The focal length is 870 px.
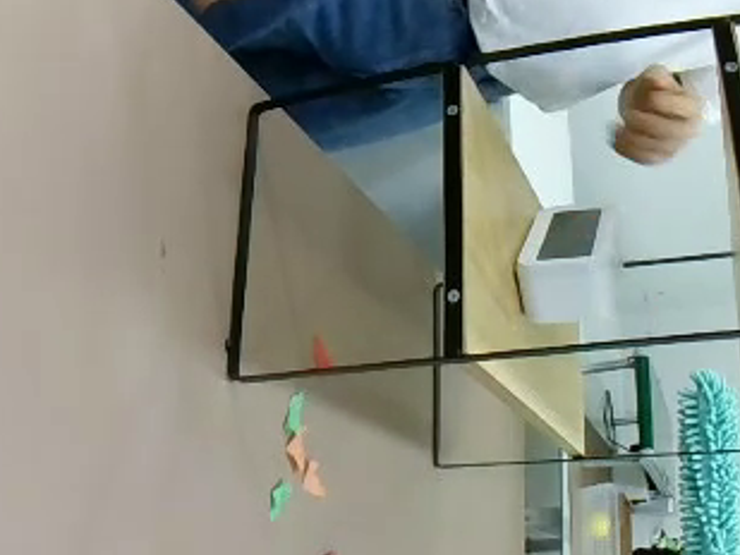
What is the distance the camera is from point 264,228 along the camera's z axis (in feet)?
2.050

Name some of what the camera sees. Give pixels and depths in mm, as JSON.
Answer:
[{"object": "shelf", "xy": [496, 249], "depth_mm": 572}]

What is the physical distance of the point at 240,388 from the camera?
56.8cm

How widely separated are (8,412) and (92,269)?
0.099 meters

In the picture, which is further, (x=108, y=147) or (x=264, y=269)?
(x=264, y=269)

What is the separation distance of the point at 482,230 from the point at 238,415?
0.650 ft

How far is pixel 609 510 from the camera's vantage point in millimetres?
2394

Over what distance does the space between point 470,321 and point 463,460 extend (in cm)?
52.1

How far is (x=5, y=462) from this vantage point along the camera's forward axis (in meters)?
0.366

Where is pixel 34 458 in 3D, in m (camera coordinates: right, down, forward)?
(-0.159, 0.082, 0.383)

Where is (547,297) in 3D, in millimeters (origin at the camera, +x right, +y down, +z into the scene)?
(133, 14, 642)

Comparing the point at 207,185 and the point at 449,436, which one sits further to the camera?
the point at 449,436

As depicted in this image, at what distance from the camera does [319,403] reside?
0.667 metres

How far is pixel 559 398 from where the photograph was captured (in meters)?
0.721

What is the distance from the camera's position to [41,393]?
0.395m

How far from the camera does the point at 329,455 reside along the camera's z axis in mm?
672

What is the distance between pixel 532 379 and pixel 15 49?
426 millimetres

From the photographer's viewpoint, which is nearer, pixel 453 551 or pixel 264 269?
pixel 264 269
